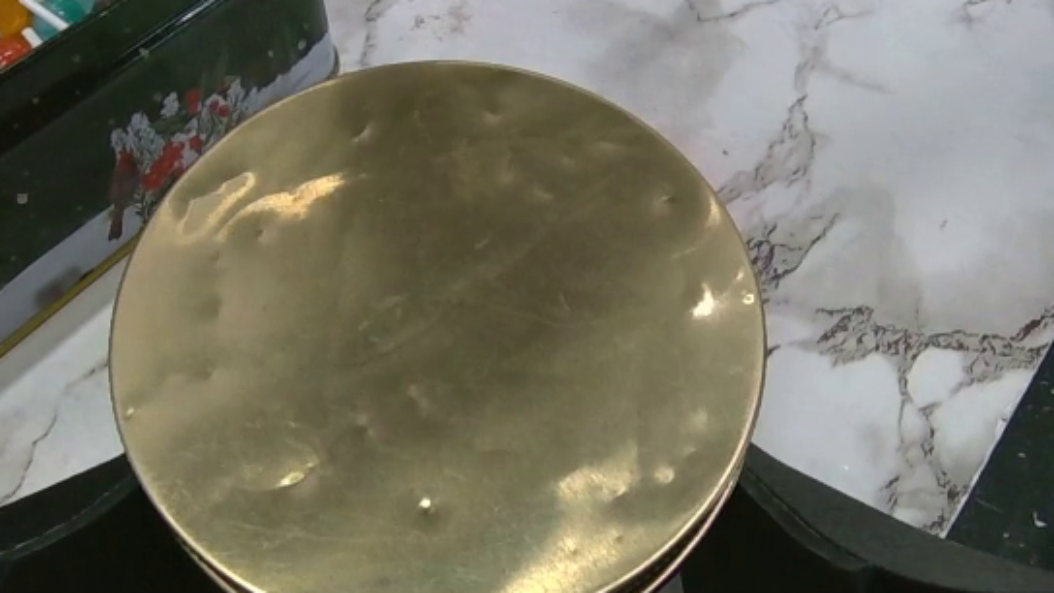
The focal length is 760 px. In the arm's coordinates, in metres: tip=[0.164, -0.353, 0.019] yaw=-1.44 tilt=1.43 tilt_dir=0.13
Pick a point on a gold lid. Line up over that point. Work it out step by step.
Gold lid: at (436, 361)
Where the gripper would land: (454, 417)
Offset right in the image ≈ -0.001 m
Offset up in the image ≈ -0.019 m, after correcting for the viewing angle (in raw pixels, the point is above the landing spot)
Image right, in the arm's axes = (cos(yaw), sin(yaw)) = (cos(-1.44), sin(-1.44)) = (0.130, -0.991)
Image up, in the arm's axes = (-sin(yaw), cos(yaw)) = (0.991, 0.130)
Move = offset right × image right + offset up × image up = -0.001 × (0.130, -0.991) + (-0.019) × (0.991, 0.130) = (-0.019, -0.001) m
New position = tip + move = (0.164, -0.353) + (-0.019, -0.001) = (0.145, -0.354) m
Length of the move = √((-0.019)² + (-0.001)²) = 0.019 m
Lined up to begin with (within 0.02 m)? 0.019 < 0.02, so yes
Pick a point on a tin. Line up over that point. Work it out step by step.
Tin: at (76, 136)
Where the gripper would land: (454, 417)
Offset right in the image ≈ -0.076 m
Offset up in the image ≈ 0.047 m
Image right, in the arm's axes = (cos(yaw), sin(yaw)) = (cos(-1.44), sin(-1.44)) = (0.130, -0.991)
Image up, in the arm's axes = (-sin(yaw), cos(yaw)) = (0.991, 0.130)
Move = offset right × image right + offset up × image up = -0.076 × (0.130, -0.991) + 0.047 × (0.991, 0.130) = (0.037, 0.081) m
New position = tip + move = (0.164, -0.353) + (0.037, 0.081) = (0.201, -0.272) m
Length of the move = √(0.037² + 0.081²) = 0.089 m
Lined up to begin with (within 0.02 m)? 0.089 ≥ 0.02, so no
